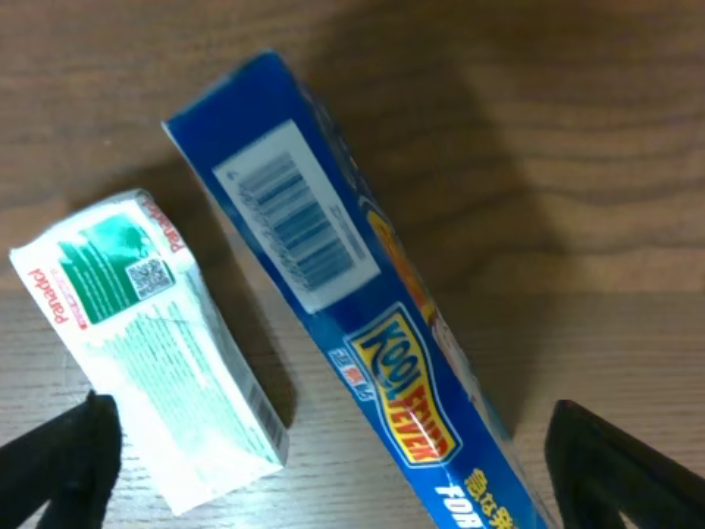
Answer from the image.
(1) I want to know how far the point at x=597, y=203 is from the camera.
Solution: Around 19.8 cm.
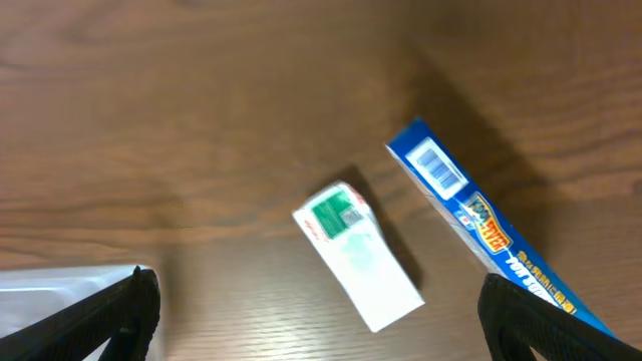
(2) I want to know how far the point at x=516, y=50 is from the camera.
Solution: Around 27.7 cm.
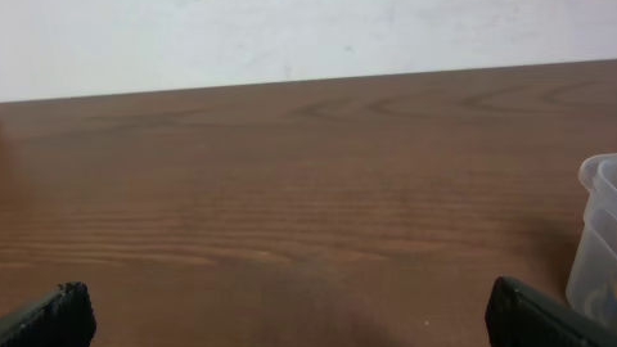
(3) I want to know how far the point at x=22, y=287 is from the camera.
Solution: Around 32.0 cm.
